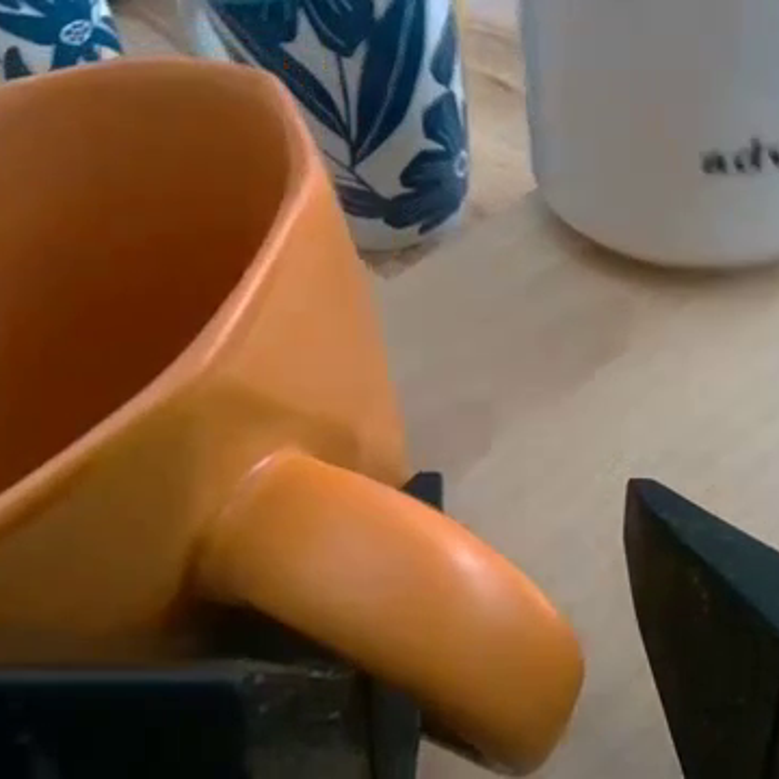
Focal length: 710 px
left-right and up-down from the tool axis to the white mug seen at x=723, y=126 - 4.4 centimeters right, then 5.6 centimeters up
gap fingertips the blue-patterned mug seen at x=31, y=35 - 43.5 centimeters
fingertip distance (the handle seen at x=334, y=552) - 5.5 centimeters
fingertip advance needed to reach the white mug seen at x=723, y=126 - 6.5 centimeters
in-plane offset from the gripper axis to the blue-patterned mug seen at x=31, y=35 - 25.5 centimeters left, then 10.5 centimeters up
